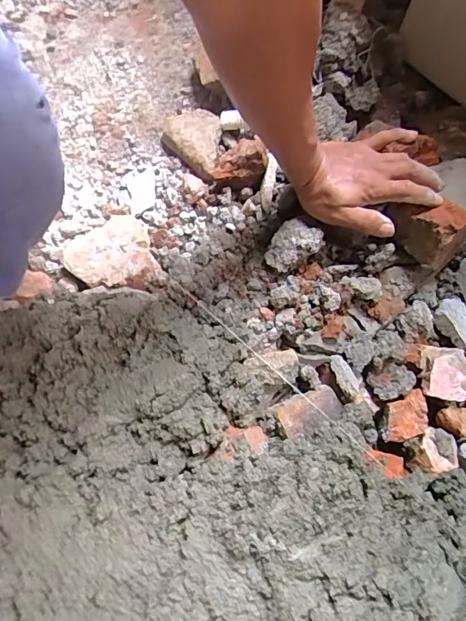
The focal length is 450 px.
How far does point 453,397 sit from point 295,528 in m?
0.207

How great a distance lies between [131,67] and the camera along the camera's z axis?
24.17 inches

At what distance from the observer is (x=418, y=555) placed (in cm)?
36.6

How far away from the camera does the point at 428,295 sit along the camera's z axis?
1.656ft

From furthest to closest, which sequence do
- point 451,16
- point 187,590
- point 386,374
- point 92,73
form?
point 92,73
point 451,16
point 386,374
point 187,590

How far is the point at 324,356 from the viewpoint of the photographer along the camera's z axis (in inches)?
18.80

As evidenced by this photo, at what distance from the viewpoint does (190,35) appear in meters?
0.616

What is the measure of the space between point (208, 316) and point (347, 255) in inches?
6.94

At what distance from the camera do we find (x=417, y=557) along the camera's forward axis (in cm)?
36.5

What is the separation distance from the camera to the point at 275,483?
0.393 m

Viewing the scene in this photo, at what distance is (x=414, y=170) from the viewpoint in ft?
1.506

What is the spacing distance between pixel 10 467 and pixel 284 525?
256 mm

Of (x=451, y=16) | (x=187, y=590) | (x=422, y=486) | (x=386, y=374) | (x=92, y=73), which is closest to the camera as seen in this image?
(x=187, y=590)

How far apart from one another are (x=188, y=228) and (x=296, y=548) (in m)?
0.364

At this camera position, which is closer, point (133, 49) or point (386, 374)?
point (386, 374)

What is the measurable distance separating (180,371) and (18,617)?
23.7 cm

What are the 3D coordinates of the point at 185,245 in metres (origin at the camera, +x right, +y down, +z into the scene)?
(-0.054, -0.074, 0.541)

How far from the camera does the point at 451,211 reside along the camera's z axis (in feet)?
1.502

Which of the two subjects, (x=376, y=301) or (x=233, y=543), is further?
(x=376, y=301)

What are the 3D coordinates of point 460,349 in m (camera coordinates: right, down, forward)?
(0.241, 0.042, 0.458)

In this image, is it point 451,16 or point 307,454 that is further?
point 451,16

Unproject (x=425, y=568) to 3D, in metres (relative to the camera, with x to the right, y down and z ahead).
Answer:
(0.165, 0.222, 0.359)
